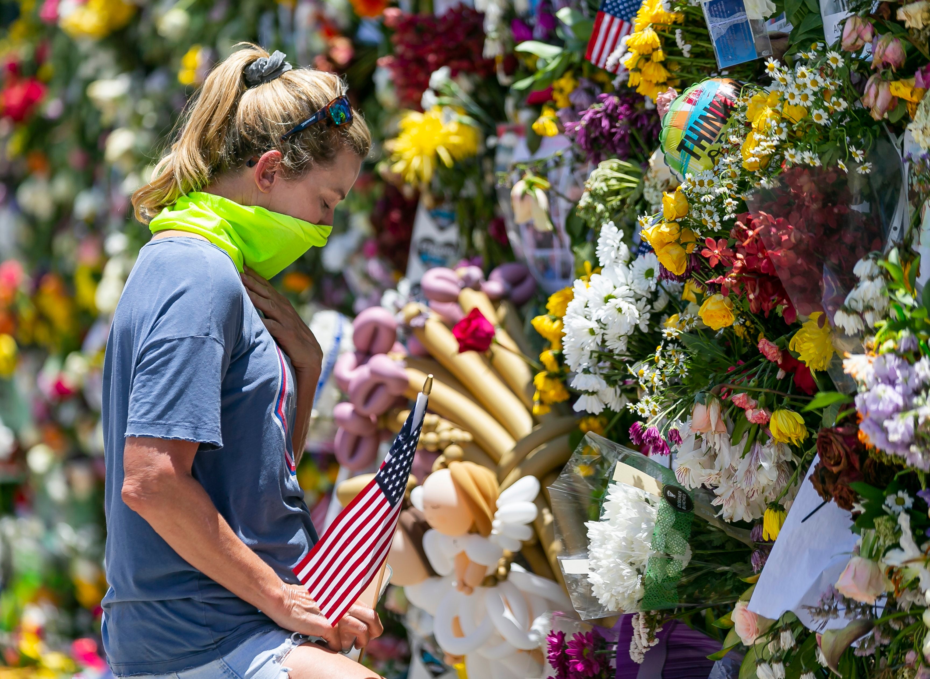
Is the yellow flower bunch seen at column 431, row 143 more than 0.2 meters wide, edge to edge? (Y/N)
N
is the bouquet wrapped in plastic seen at column 640, row 536 thinner than 0.1 meters across
(Y/N)
N
distance from the green floral ribbon seen at column 666, row 557 to the round foil balloon seen at column 697, row 126? Round it.
0.6 meters
